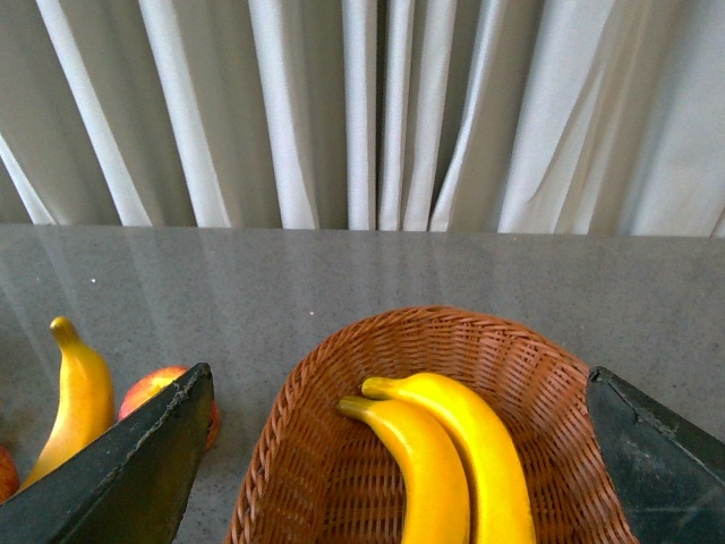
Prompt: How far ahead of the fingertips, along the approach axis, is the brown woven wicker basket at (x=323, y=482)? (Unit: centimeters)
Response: 12.3

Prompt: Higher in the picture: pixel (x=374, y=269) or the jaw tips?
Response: pixel (x=374, y=269)

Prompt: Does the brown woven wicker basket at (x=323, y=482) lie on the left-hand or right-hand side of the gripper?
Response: left

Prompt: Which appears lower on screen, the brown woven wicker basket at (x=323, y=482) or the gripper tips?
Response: the brown woven wicker basket at (x=323, y=482)

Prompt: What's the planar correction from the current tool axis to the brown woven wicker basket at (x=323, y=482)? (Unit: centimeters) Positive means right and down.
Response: -3.6, 20.9

